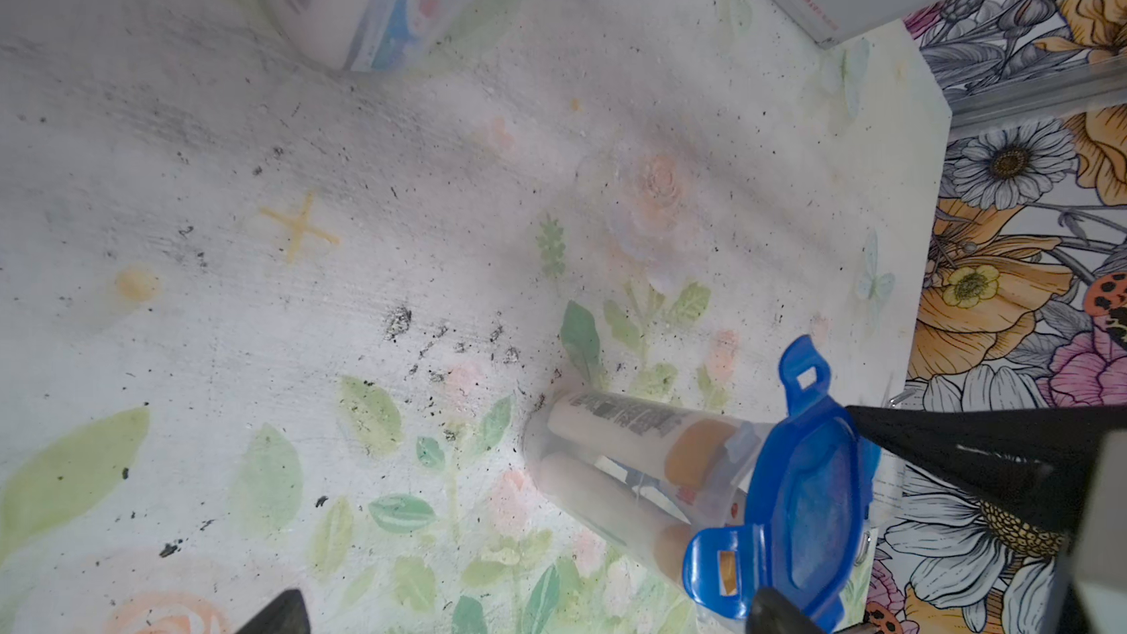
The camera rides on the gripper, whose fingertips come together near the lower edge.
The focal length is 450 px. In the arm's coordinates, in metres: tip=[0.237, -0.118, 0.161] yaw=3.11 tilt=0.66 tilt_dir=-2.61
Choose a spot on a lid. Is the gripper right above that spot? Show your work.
Lid: at (791, 549)
Spot straight below the gripper: (363, 433)
Error right in the picture ~ 0.115 m
Error up in the picture ~ -0.023 m
Picture right, in the arm's axes = (cos(yaw), sin(yaw)) = (cos(3.11), sin(3.11)) = (-1.000, 0.032)
Picture up, in the arm's axes = (-sin(yaw), cos(yaw)) = (-0.032, -1.000)
Move = error right * picture right + error up * picture up = 0.115 * (-1.000, 0.032) + (-0.023) * (-0.032, -1.000) = (-0.114, 0.027) m
New position = tip + move = (0.237, -0.118) + (-0.114, 0.027) = (0.123, -0.091) m
Distance to move = sqrt((-0.114)**2 + 0.027**2) = 0.117 m
Lined up (within 0.02 m)? 0.117 >= 0.02, so no
